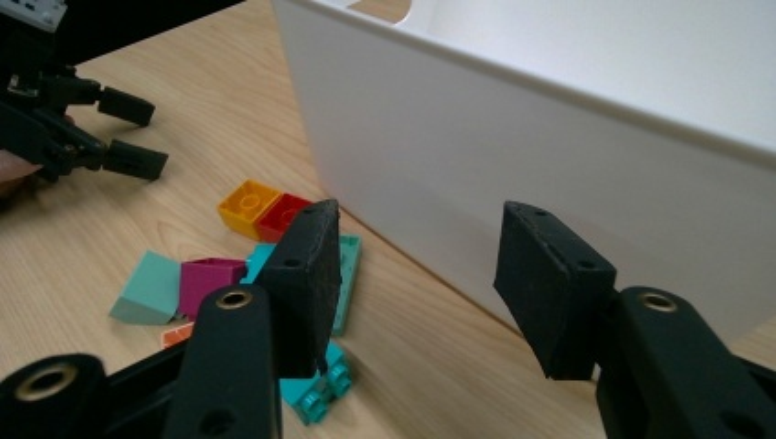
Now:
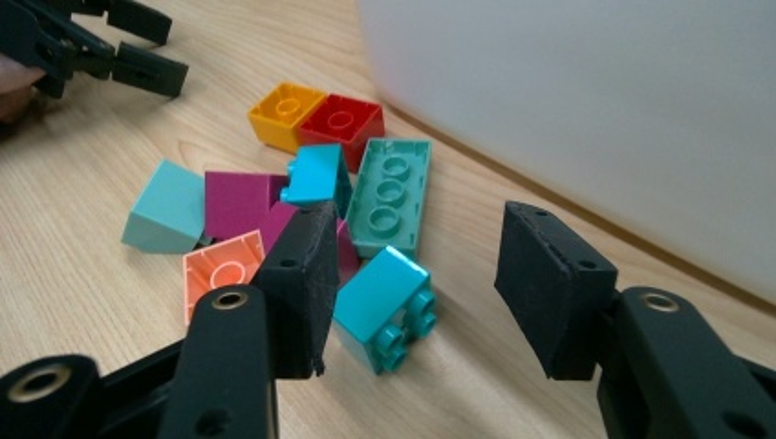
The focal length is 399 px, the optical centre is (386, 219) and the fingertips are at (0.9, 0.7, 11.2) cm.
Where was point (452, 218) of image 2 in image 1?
[373, 299]
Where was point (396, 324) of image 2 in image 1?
[317, 389]
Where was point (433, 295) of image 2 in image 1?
[346, 367]
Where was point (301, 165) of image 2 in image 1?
[256, 258]
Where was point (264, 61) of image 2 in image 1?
[233, 148]
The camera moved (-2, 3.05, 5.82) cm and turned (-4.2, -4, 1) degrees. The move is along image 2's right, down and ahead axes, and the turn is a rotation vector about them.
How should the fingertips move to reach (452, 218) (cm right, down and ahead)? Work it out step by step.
Same point in image 1: (373, 299)
Lens distortion: small
Corrected for the turn = (373, 299) rotated by (4.2, 4, -1) degrees = (402, 269)
Disparity in y = 269 - 218 = 51 px
Pixels from centre = 269 - 219 = 50 px
Depth = (focal length × move down - pixels from centre × move ahead) / disparity = (399 × 3.05 - 50 × 5.82) / 51 = (1216.95 - 291) / 51 = 925.95 / 51 = 18.2 cm
Right of the camera = (x - centre x) × depth / focal length = (452 - 386) × 18.2 / 399 = 3.0 cm
Down from the camera = (y - centre y) × depth / focal length = (218 - 219) × 18.2 / 399 = 0.0 cm
Offset = (right, down, depth) - fingertips = (3.0, 0.0, 18.2) - (0.9, 0.7, 11.2) = (2.1, -0.7, 7.0) cm
If I closed now, would that point be between the fingertips? no
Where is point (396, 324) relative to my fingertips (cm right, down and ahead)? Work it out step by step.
Same point in image 1: (317, 389)
Lens distortion: small
Corrected for the turn = (317, 389) rotated by (4.2, 4, -1) degrees = (350, 355)
Disparity in x = 350 - 396 = -46 px
Pixels from centre = 350 - 386 = -36 px
Depth = (focal length × move right - pixels from centre × move ahead) / disparity = (399 × (-2) - (-36) × 5.82) / (-46) = (-798 - (-209.52)) / (-46) = -588.48 / (-46) = 12.8 cm
Right of the camera = (x - centre x) × depth / focal length = (396 - 386) × 12.8 / 399 = 0.3 cm
Down from the camera = (y - centre y) × depth / focal length = (324 - 219) × 12.8 / 399 = 3.4 cm
Offset = (right, down, depth) - fingertips = (0.3, 3.4, 12.8) - (0.9, 0.7, 11.2) = (-0.6, 2.7, 1.6) cm
If I closed now, would that point be between the fingertips? no
